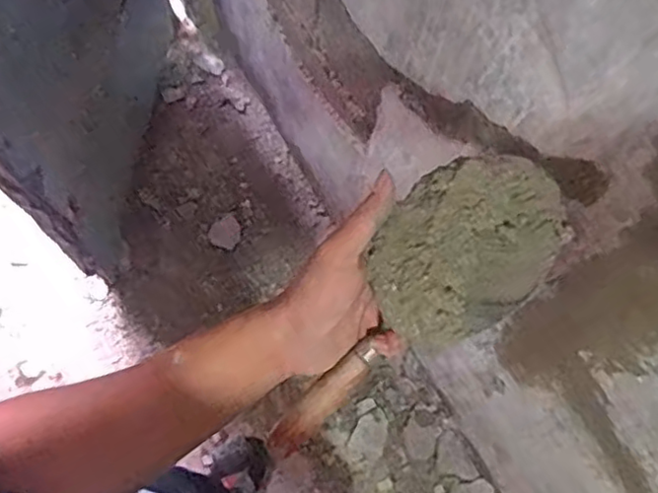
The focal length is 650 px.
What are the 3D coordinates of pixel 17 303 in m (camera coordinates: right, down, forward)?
(-0.736, 0.134, 1.517)

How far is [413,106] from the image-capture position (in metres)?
0.848

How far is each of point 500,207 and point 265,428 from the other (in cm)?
108.4

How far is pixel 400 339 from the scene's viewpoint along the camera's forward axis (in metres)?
0.439

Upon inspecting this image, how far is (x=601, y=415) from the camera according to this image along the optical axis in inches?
30.45

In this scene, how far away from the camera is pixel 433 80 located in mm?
764

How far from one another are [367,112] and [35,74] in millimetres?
503

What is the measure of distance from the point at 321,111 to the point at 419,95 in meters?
0.428

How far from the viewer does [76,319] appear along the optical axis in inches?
59.77

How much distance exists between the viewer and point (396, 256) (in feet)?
1.480

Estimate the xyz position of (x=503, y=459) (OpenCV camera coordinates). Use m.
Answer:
(0.344, 0.421, 1.281)

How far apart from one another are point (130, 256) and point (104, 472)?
3.767ft

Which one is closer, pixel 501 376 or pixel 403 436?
pixel 501 376

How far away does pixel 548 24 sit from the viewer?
53.6 centimetres

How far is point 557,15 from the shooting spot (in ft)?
1.707

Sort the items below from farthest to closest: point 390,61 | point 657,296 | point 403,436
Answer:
point 403,436, point 390,61, point 657,296

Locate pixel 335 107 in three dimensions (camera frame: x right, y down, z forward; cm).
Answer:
(1.2, -24.5, 114.4)

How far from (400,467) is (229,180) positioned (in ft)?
2.684

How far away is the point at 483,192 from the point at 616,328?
0.919 ft

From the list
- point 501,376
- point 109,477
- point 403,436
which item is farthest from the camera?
point 403,436

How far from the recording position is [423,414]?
144.9 centimetres

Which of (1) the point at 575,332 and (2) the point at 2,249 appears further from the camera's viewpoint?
(2) the point at 2,249

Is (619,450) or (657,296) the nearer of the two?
(657,296)
